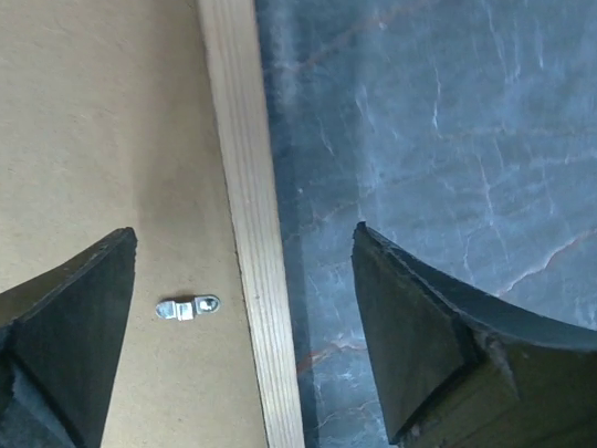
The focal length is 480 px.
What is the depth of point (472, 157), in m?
0.173
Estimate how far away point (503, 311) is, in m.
0.083
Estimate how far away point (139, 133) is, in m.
0.155
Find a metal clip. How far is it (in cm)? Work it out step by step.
Pixel: (180, 310)
Edges: (156, 312), (219, 305)
Span in pixels = √((219 - 156)² + (312 - 305)²) = 63 px
Actual span ≈ 2.4 cm
Distance = focal length × actual span / span in pixels = 480 × 2.4 / 63 = 18.3 cm
